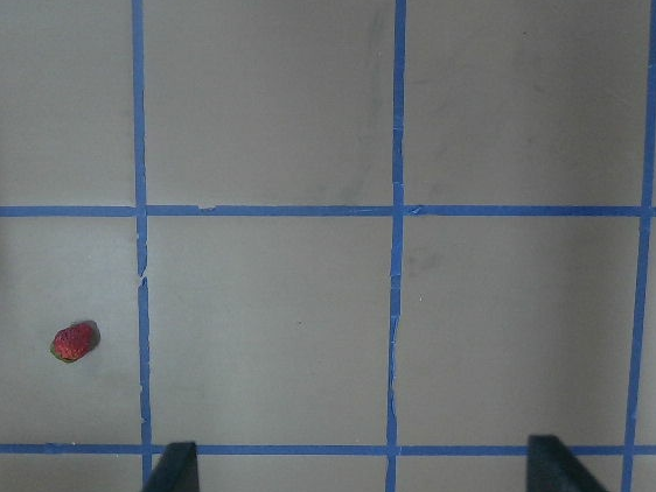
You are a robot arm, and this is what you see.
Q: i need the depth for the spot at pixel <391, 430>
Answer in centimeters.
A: 53.7 cm, roughly.
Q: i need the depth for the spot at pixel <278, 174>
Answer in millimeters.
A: Roughly 513 mm from the viewpoint.
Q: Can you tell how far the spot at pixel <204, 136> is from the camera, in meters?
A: Approximately 0.509 m.
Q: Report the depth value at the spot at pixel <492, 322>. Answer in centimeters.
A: Roughly 52.9 cm from the viewpoint.
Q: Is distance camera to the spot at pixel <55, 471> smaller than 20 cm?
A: no
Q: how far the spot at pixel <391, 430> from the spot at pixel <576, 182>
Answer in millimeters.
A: Close to 299 mm.
